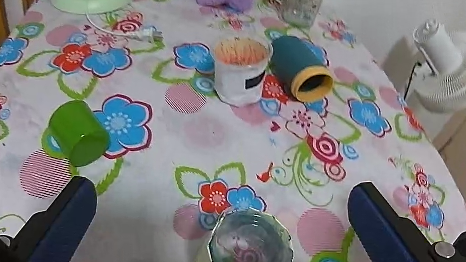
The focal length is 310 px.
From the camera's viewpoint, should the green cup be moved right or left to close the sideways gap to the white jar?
right

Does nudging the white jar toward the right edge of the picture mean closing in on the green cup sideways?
no

